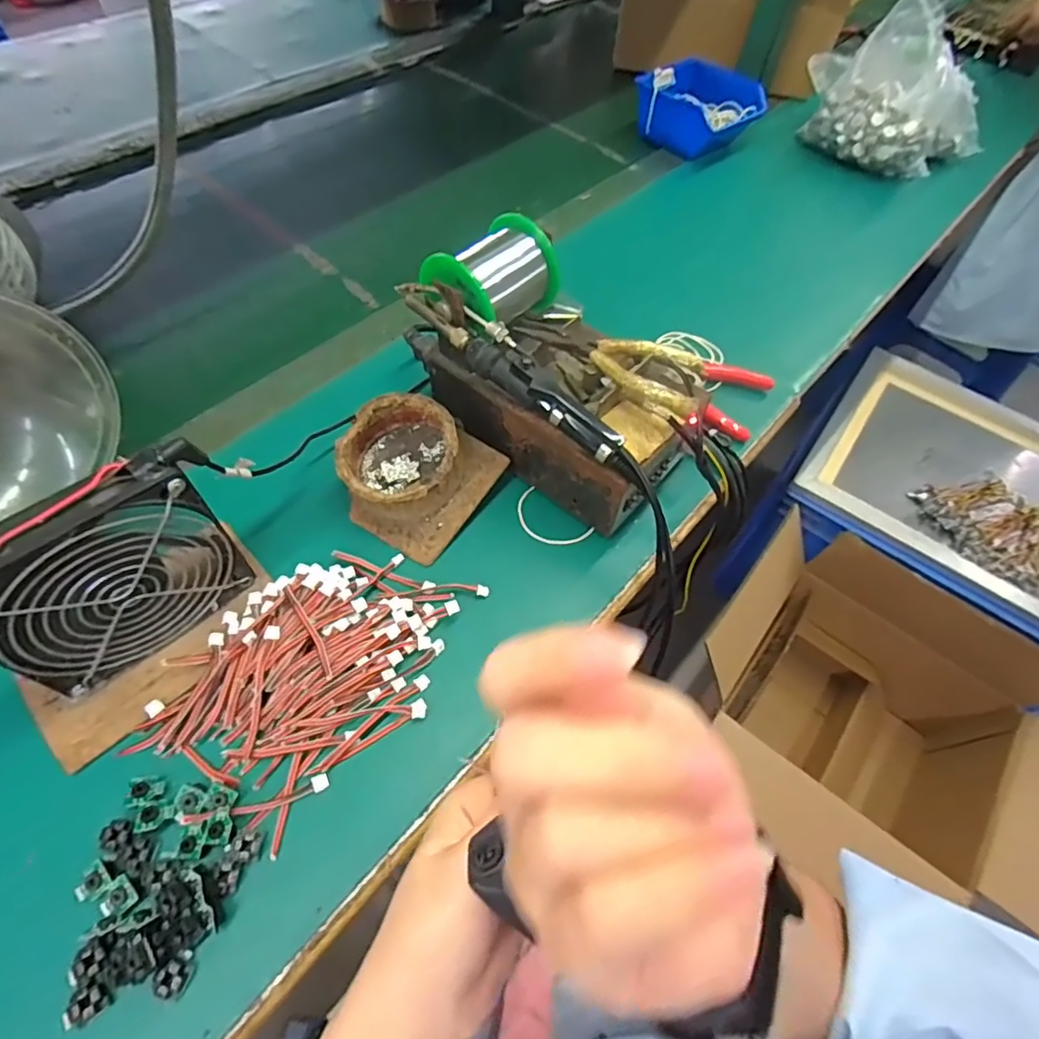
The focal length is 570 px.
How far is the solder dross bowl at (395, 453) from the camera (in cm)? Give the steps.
Edge pixels: (335, 447), (459, 447)
Physical span ≈ 8.8 cm
Span in the image = 459 − 335 = 124 px
Distance = focal length × physical span / span in the image = 570 × 8.8 / 124 = 40.5 cm
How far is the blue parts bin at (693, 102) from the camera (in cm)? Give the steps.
Edge pixels: (637, 109), (767, 109)
Physical span ≈ 17.0 cm
Span in the image = 767 − 637 = 130 px
Distance = focal length × physical span / span in the image = 570 × 17.0 / 130 = 74.5 cm
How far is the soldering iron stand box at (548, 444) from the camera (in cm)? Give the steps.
Edge pixels: (409, 330), (643, 501)
Physical span ≈ 21.5 cm
Span in the image = √((643 − 409)² + (501 − 330)²) = 290 px
Distance = focal length × physical span / span in the image = 570 × 21.5 / 290 = 42.3 cm
